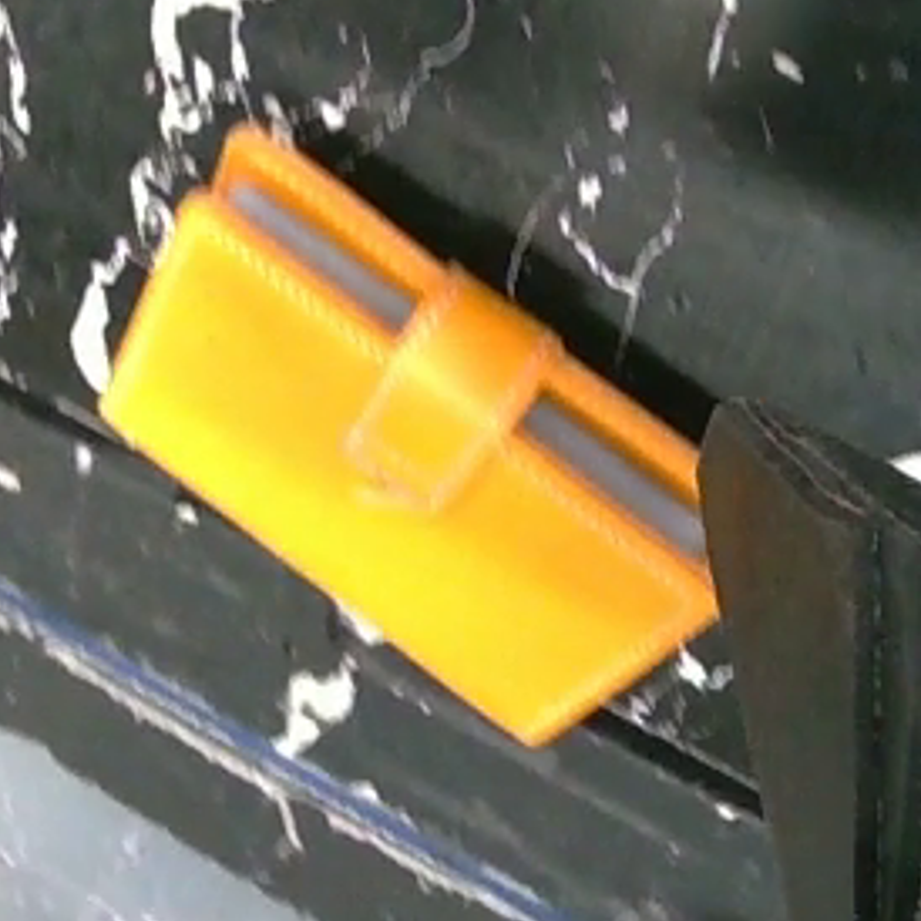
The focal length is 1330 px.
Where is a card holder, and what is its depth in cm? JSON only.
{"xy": [321, 378], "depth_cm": 21.3}
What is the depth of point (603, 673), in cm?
22.1
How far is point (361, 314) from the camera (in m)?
0.20
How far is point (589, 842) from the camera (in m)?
0.28
